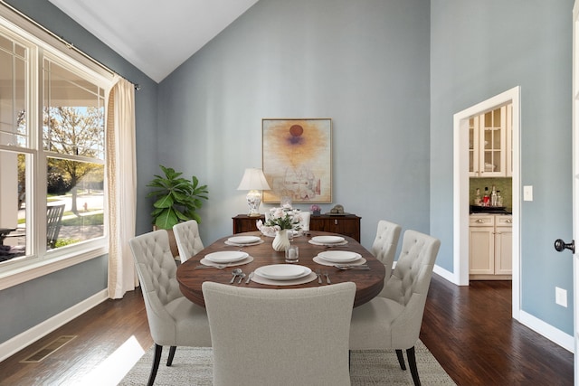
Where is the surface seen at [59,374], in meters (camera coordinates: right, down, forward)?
(-1.45, 1.14, 2.02)

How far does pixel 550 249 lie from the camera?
2543 millimetres

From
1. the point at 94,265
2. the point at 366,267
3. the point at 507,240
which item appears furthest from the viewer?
the point at 507,240

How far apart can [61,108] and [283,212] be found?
239 cm

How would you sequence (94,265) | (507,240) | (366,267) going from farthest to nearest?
(507,240)
(94,265)
(366,267)

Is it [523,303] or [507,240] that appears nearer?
[523,303]

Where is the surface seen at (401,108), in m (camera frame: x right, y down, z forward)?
(1.59, -1.20, 4.59)

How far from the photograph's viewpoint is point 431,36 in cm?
454

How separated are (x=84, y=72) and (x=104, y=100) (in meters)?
0.36

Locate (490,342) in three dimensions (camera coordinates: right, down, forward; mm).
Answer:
(1530, 1135, 2443)

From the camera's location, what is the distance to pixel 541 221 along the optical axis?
2631mm

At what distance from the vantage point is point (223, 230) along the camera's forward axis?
4648mm

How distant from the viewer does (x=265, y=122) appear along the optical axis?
4551 millimetres

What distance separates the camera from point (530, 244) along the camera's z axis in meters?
2.75

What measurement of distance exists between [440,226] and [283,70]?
3062mm

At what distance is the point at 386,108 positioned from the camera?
181 inches

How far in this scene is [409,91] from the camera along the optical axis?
4.59 metres

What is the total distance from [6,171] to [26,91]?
667 millimetres

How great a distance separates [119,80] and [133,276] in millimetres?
2161

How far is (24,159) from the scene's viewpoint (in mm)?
2521

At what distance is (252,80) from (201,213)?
205cm

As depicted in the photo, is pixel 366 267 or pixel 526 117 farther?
pixel 526 117

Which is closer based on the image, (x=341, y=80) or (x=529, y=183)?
(x=529, y=183)
